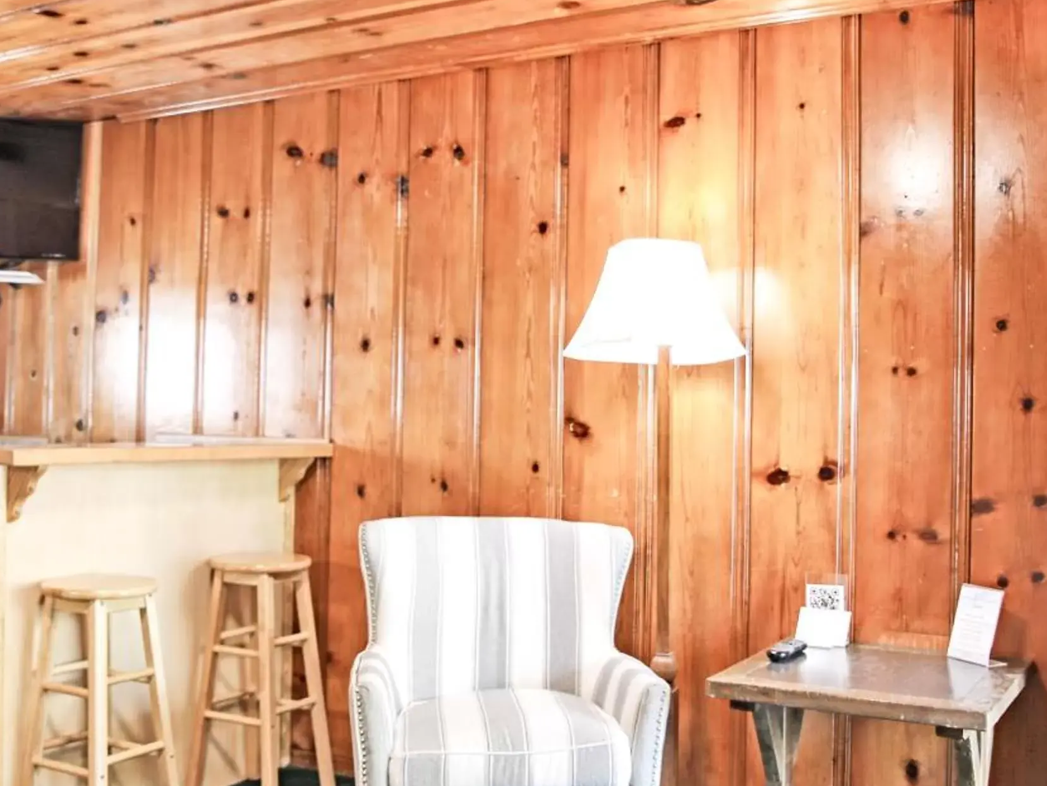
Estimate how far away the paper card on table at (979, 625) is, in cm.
314.5
